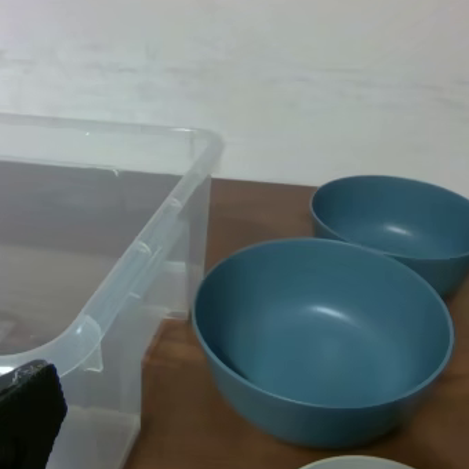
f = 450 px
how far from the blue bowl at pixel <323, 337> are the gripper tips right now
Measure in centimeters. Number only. 27.0
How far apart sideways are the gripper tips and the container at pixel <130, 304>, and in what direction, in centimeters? 6.3 left
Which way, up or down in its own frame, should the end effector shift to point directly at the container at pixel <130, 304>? down
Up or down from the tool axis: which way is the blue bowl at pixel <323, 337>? down
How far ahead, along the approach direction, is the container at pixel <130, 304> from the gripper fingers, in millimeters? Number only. 99
